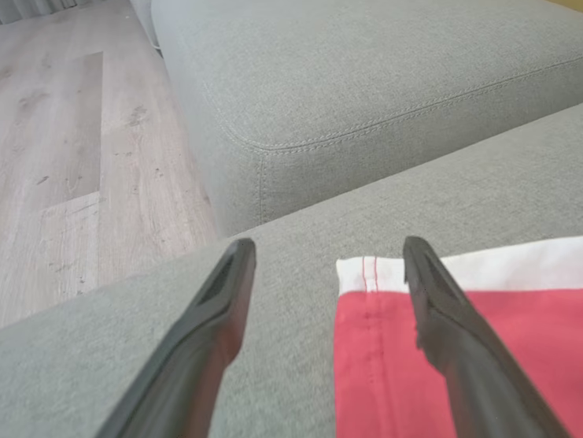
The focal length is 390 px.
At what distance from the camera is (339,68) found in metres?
0.420

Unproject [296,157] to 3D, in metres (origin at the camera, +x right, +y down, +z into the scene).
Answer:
(0.005, -0.059, 0.368)

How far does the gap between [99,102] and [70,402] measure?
1.446m

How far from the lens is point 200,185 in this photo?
0.929 m

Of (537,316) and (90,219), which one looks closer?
(537,316)

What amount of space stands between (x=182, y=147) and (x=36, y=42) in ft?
5.740

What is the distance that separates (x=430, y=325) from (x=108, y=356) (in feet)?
0.506

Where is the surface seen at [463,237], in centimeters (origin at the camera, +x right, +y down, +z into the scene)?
(8.6, 0.9, 18.6)

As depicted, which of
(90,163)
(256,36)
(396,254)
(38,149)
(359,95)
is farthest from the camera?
(38,149)

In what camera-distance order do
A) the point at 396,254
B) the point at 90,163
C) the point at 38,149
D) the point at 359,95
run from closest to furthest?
the point at 396,254, the point at 359,95, the point at 90,163, the point at 38,149

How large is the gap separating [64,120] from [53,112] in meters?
0.107

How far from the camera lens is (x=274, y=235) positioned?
0.743 ft

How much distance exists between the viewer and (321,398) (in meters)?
0.139

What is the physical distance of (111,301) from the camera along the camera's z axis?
21.3 cm

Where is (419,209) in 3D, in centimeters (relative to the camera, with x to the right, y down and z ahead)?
(7.3, -0.5, 21.4)

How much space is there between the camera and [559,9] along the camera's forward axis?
50.1cm

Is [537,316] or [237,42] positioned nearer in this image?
[537,316]

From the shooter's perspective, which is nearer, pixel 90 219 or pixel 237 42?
pixel 237 42

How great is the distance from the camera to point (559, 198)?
193 millimetres

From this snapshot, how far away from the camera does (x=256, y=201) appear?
0.388 m

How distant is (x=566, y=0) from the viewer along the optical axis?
1.832ft

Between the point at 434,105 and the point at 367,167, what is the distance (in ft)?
0.327

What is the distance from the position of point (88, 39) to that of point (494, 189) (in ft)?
7.789
